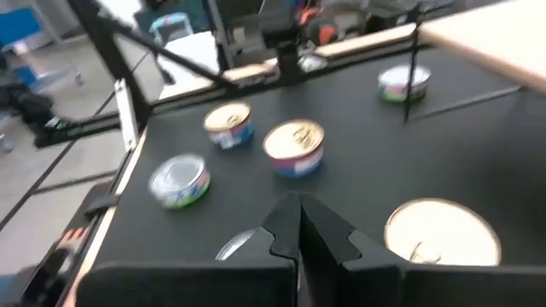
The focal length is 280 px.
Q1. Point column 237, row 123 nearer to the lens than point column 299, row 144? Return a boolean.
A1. false

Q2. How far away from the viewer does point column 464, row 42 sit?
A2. about 292 mm

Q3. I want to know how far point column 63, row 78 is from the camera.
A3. about 4398 mm

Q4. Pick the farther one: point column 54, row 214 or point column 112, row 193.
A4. point column 54, row 214

